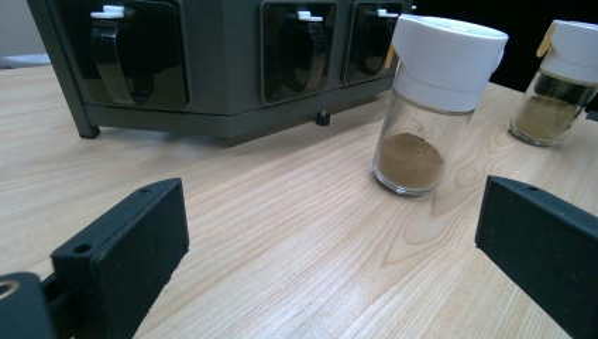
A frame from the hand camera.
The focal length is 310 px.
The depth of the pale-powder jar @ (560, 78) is 13.8 in.
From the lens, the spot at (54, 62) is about 9.6 in away.
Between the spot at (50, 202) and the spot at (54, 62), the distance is 4.6 in.
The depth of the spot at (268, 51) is 10.3 in.
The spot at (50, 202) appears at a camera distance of 8.3 in.
